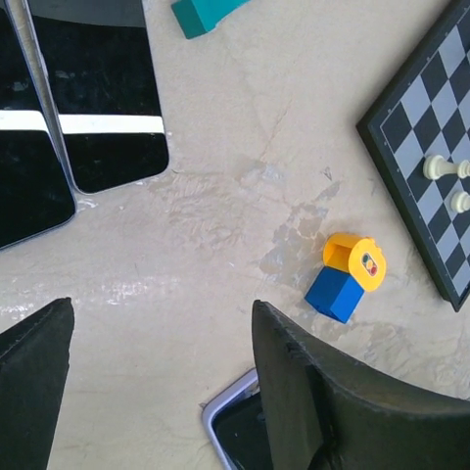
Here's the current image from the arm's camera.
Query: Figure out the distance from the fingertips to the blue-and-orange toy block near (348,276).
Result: Something like 28.6 centimetres.
